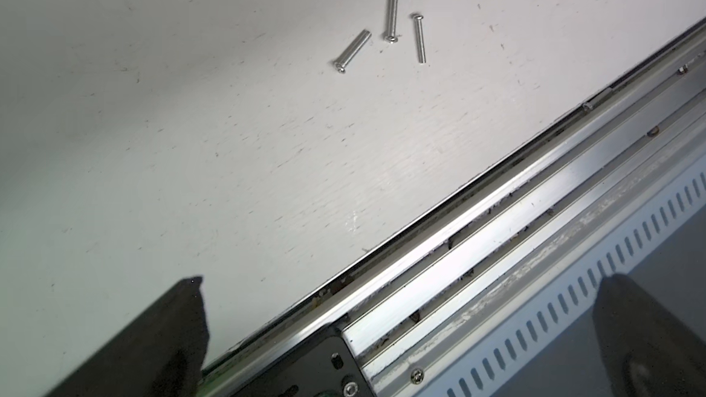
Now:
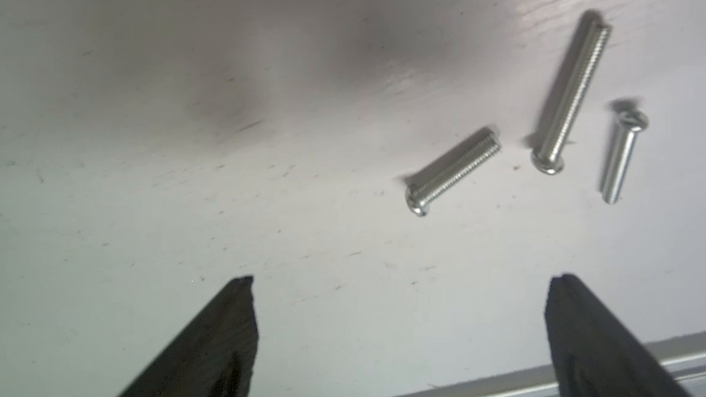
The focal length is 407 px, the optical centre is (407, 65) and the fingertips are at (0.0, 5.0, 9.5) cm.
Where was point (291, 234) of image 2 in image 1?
[275, 107]
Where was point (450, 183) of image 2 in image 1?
[353, 59]
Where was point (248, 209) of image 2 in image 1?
[252, 90]
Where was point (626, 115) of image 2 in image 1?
[417, 17]
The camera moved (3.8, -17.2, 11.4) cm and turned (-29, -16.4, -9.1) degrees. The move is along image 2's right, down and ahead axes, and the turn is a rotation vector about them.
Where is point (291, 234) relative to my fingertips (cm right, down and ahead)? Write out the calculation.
Match in image 1: (275, 107)
Lens distortion: small
With the camera's turn undone = (275, 107) rotated by (29, 16.4, 9.1) degrees = (404, -120)
Shift in y = -120 - 234 = -354 px
Pixels from centre = -120 - 65 = -185 px
Depth = (focal length * move down - pixels from centre * move ahead) / shift = (407 * (-17.2) - (-185) * 11.4) / (-354) = (-7000.4 - (-2109)) / (-354) = -4891.4 / (-354) = 13.8 cm
Right of the camera ~ -3.9 cm
Down from the camera ~ 5.4 cm
From the fingertips = (right, down, depth) - fingertips = (-3.9, 5.4, 13.8) - (0.0, 5.0, 9.5) = (-3.9, 0.4, 4.3) cm
Between the fingers? no
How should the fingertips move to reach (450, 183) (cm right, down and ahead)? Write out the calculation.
Match in image 1: (353, 59)
Lens distortion: small
With the camera's turn undone = (353, 59) rotated by (29, 16.4, 9.1) degrees = (494, -170)
Shift in y = -170 - 183 = -353 px
Pixels from centre = -170 - 65 = -235 px
Depth = (focal length * move down - pixels from centre * move ahead) / shift = (407 * (-17.2) - (-235) * 11.4) / (-353) = (-7000.4 - (-2679)) / (-353) = -4321.4 / (-353) = 12.2 cm
Right of the camera ~ 1.3 cm
Down from the camera ~ 3.3 cm
From the fingertips = (right, down, depth) - fingertips = (1.3, 3.3, 12.2) - (0.0, 5.0, 9.5) = (1.3, -1.7, 2.7) cm
Between the fingers? no
